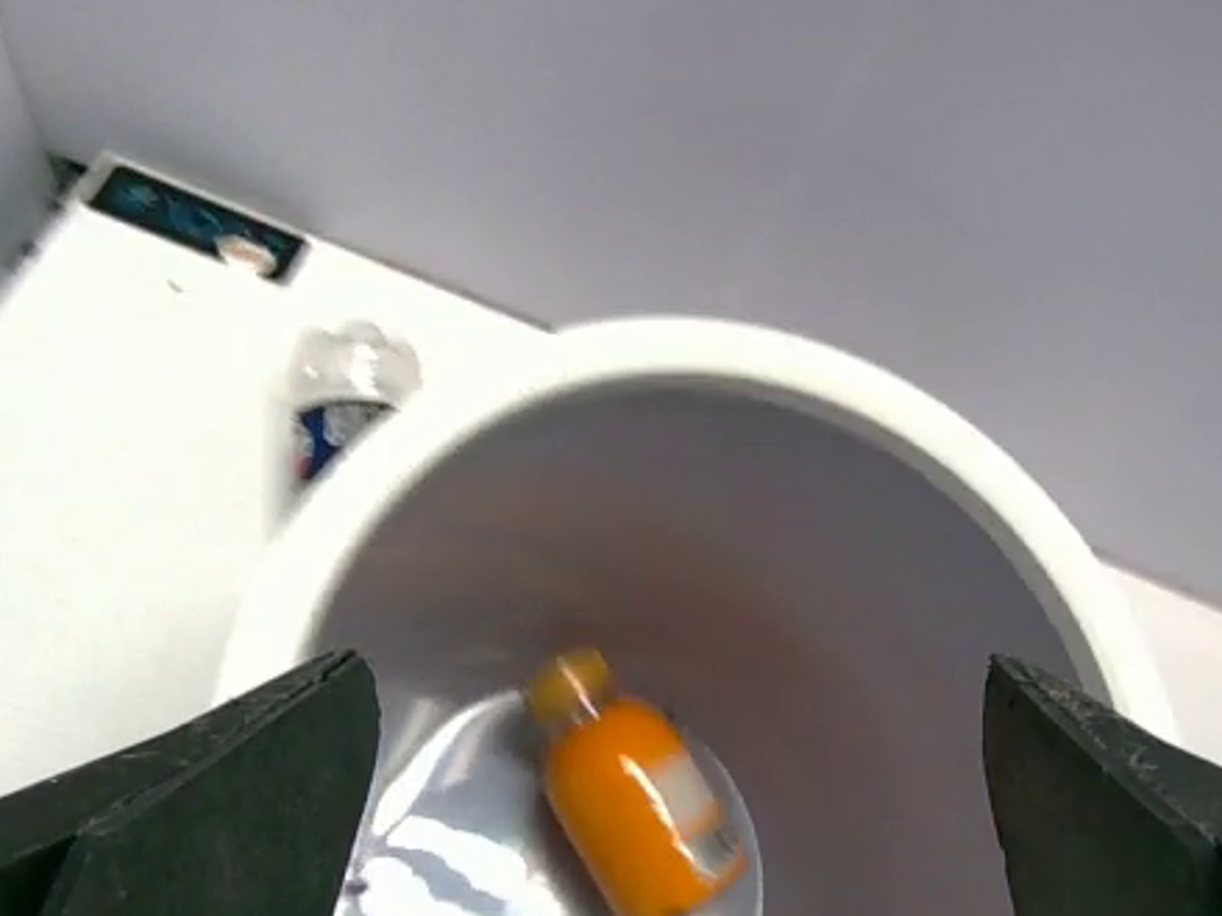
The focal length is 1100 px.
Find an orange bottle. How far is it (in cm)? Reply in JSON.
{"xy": [638, 811], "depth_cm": 43.6}
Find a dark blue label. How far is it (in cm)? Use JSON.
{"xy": [162, 210], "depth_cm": 58.4}
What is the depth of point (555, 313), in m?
0.613
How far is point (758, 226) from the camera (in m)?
0.522
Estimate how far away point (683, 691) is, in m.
0.481
